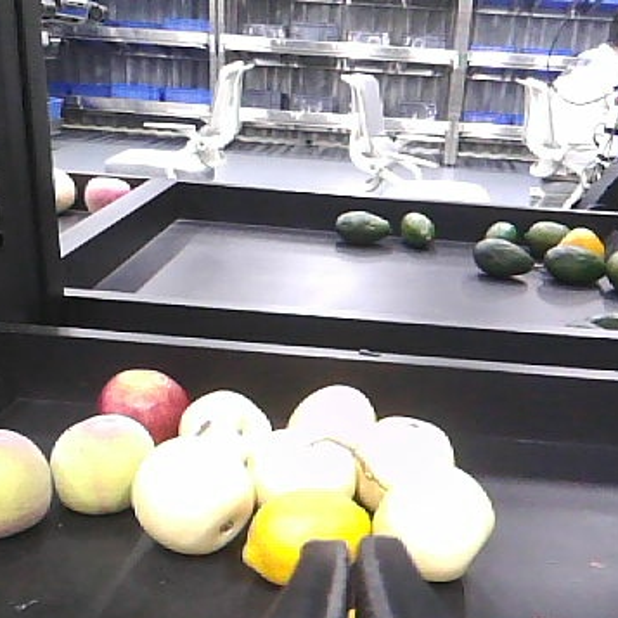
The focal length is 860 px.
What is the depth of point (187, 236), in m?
1.482
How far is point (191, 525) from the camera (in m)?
0.591
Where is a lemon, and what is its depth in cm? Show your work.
Position in the image: (295, 518)
Endpoints: (242, 556), (358, 506)
Span in pixels = sqrt((358 - 242)**2 + (556 - 506)**2) = 126 px
Actual span ~ 8.6 cm
Depth = focal length * actual span / span in pixels = 860 * 8.6 / 126 = 58.7 cm
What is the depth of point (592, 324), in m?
1.041
